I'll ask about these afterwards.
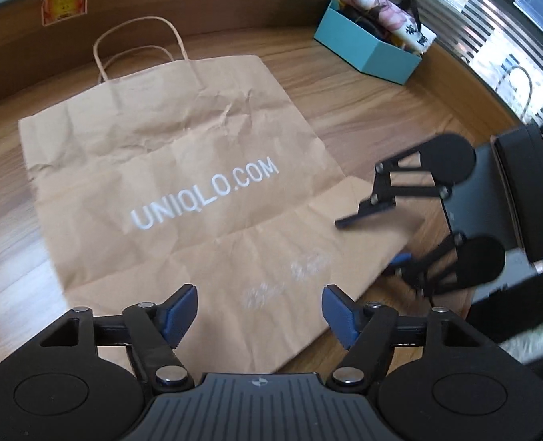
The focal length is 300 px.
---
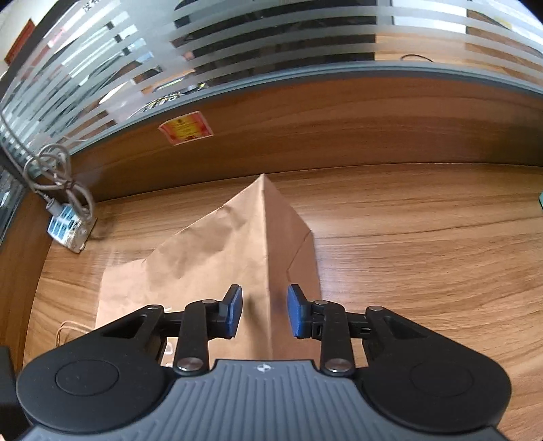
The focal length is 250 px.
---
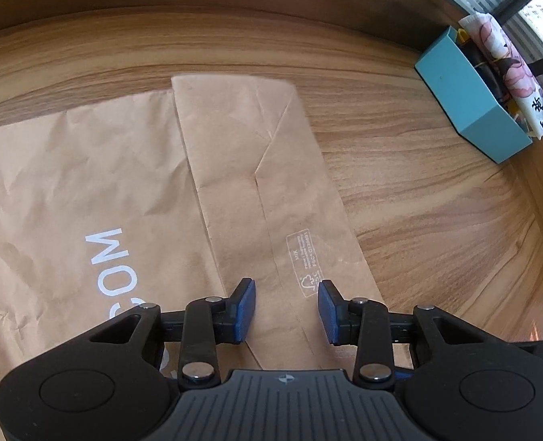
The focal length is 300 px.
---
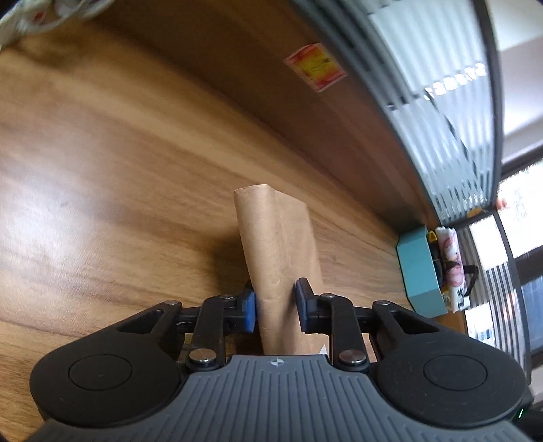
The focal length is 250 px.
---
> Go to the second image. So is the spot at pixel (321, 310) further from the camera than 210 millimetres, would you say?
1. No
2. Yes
1. No
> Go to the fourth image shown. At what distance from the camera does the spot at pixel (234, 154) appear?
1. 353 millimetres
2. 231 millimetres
2. 231 millimetres
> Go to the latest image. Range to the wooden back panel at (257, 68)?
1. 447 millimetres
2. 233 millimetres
2. 233 millimetres
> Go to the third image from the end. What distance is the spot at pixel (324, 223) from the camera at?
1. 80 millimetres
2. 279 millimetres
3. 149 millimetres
2. 279 millimetres
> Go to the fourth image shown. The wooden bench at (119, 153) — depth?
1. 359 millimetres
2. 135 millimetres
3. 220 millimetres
2. 135 millimetres
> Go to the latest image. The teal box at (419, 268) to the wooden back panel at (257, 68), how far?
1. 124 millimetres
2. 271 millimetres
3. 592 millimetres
3. 592 millimetres
